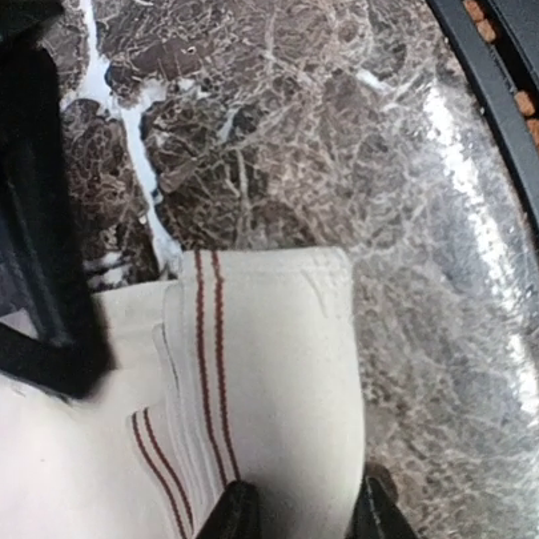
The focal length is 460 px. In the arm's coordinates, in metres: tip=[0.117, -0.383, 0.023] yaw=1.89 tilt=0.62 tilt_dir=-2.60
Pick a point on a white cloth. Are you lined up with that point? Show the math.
White cloth: pixel (233, 381)
Where the gripper would land if it went straight down: (313, 481)
Error right in the picture ≈ -0.020 m
Error up in the picture ≈ 0.027 m
Picture right, in the arm's axes = (cos(yaw), sin(yaw)) = (cos(1.89), sin(1.89)) = (-0.314, 0.949)
Picture up, in the arm's axes = (-sin(yaw), cos(yaw)) = (-0.949, -0.314)
Move = error right · picture right + error up · picture up = -0.020 · (-0.314, 0.949) + 0.027 · (-0.949, -0.314) = (-0.019, -0.027) m
New position = tip + move = (0.117, -0.383) + (-0.019, -0.027) = (0.098, -0.410) m
Distance to move = √((-0.019)² + (-0.027)²) = 0.033 m
Lined up (within 0.02 m)? 0.033 ≥ 0.02, so no
